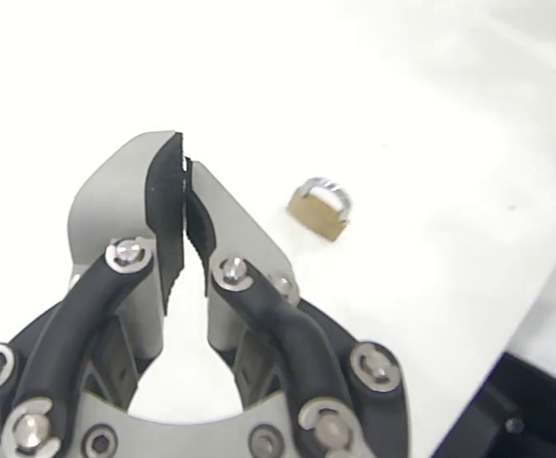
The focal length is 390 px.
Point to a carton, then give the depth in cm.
I don't see a carton.
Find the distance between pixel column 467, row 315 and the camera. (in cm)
I'd estimate 32.3 centimetres.
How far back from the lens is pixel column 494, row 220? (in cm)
The depth is 36.1 centimetres.
